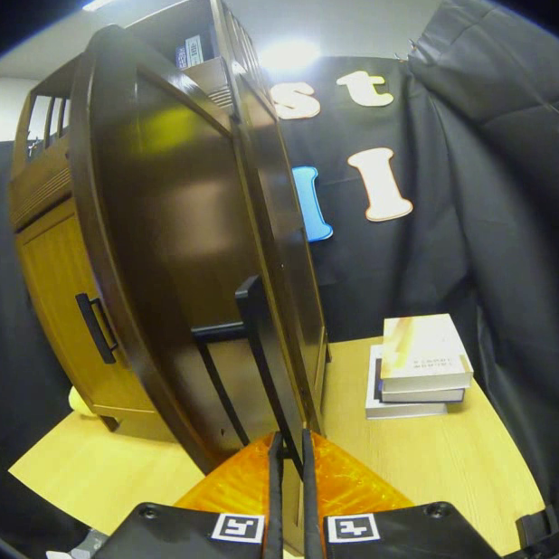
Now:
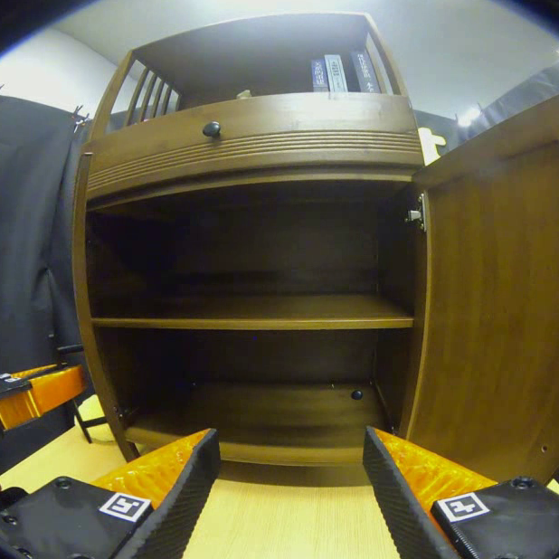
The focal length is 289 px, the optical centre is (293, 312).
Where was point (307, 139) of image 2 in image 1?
hidden
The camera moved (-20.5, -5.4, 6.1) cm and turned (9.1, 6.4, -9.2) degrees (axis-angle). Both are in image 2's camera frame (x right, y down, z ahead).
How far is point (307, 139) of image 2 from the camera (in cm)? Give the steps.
Match in image 1: hidden, so can't triangulate
Depth by eye ≈ 25.3 cm
